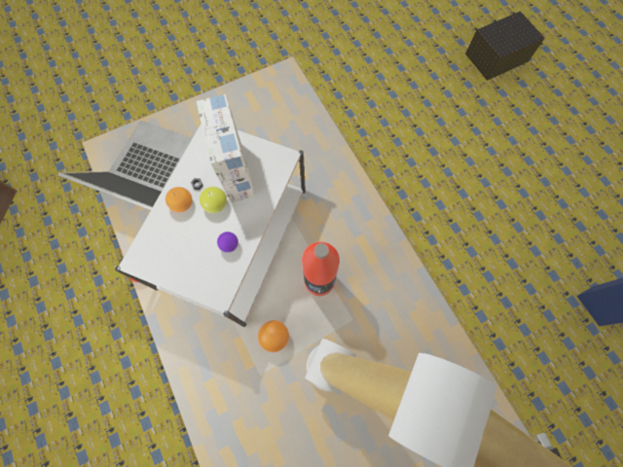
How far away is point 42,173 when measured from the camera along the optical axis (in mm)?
2277

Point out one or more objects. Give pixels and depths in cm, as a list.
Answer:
- box (225,148): 77.3 cm
- laptop (139,165): 122.8 cm
- bottle (320,268): 85.8 cm
- ball (227,241): 86.1 cm

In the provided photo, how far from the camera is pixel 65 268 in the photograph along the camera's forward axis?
2087mm

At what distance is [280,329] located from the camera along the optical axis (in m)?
1.00

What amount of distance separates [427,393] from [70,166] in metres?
2.50

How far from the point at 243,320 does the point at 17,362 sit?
5.248 feet

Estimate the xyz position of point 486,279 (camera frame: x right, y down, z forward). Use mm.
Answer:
(927, 245, 2051)

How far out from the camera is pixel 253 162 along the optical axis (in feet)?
3.21

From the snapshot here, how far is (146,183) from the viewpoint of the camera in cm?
120.9

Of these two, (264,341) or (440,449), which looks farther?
(264,341)

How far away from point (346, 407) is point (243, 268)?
46.1 cm

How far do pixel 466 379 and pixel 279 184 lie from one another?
0.66m

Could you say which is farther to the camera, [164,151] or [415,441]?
[164,151]

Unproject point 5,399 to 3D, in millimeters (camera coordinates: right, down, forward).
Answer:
(-1483, 804, 1874)

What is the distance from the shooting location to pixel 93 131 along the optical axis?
7.772 feet

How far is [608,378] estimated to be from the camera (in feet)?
6.19

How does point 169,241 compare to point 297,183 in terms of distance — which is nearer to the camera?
point 169,241

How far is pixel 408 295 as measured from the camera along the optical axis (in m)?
1.10
